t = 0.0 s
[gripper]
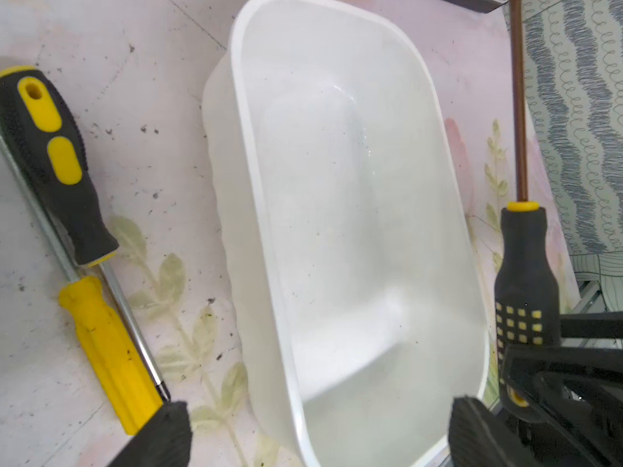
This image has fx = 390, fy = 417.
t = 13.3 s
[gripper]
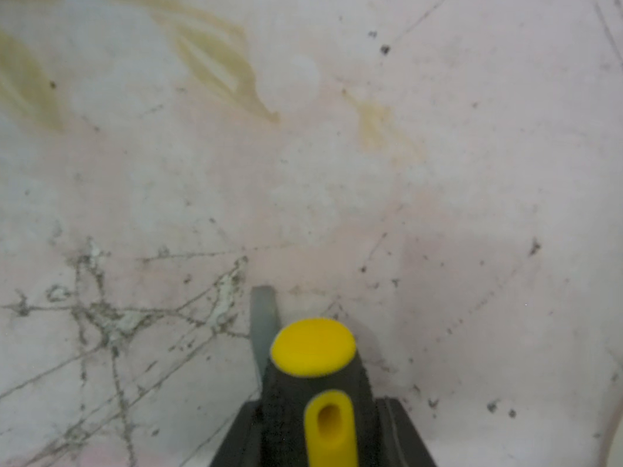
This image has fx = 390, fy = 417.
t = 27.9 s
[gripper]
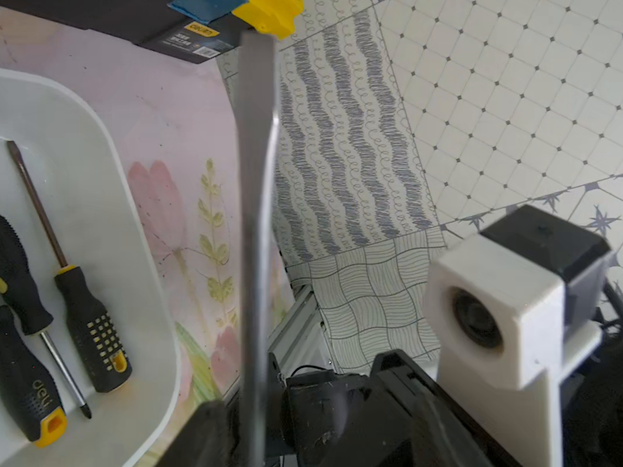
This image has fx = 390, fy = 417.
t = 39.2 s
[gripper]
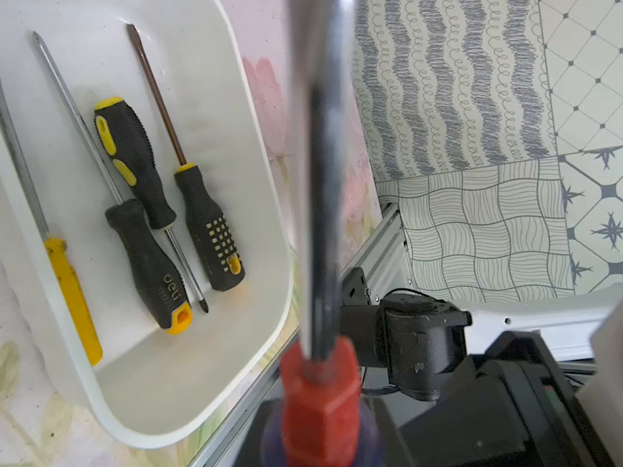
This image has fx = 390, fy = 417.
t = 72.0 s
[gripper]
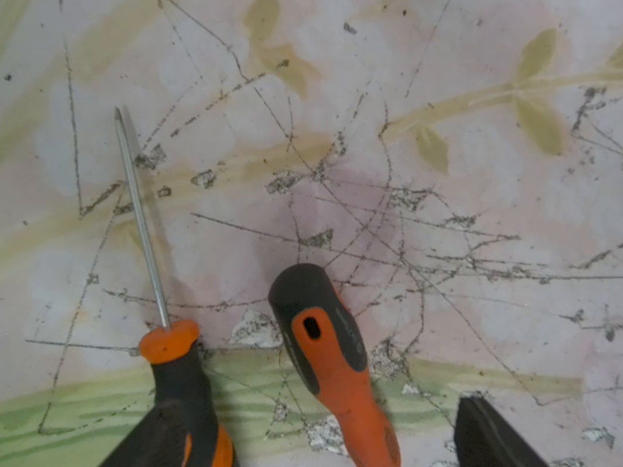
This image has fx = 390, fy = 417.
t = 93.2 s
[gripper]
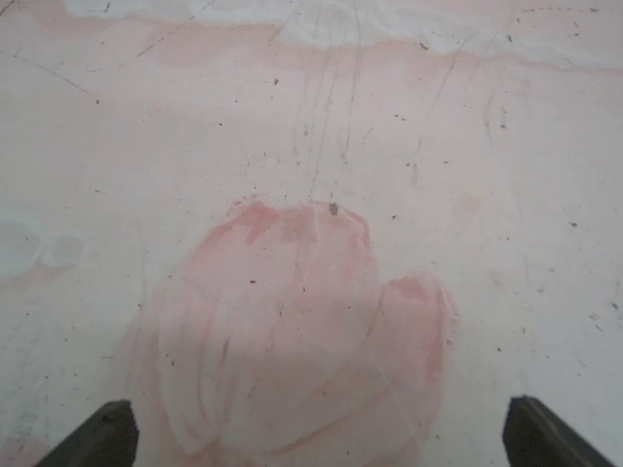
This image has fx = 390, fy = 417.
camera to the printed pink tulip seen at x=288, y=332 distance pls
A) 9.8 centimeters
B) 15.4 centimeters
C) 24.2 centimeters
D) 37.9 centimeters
B

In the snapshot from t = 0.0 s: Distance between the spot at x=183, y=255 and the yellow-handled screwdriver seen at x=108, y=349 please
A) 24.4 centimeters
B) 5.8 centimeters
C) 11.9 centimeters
B

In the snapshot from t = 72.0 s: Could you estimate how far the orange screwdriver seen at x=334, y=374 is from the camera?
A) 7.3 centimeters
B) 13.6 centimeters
B

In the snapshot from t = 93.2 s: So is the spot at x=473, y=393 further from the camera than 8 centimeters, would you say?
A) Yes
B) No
A

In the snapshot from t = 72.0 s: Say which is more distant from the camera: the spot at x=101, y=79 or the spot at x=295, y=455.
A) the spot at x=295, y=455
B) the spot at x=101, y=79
A

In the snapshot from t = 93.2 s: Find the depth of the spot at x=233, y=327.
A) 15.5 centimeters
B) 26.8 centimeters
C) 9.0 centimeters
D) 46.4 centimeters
A

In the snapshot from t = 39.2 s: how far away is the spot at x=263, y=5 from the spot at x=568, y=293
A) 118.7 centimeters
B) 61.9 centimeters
B

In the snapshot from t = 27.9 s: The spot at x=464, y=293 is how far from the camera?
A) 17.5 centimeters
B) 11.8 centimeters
B

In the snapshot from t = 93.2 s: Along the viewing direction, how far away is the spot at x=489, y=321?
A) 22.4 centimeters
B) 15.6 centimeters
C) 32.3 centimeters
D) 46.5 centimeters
B

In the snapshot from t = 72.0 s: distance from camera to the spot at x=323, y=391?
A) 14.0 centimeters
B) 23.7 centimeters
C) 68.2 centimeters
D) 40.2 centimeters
A

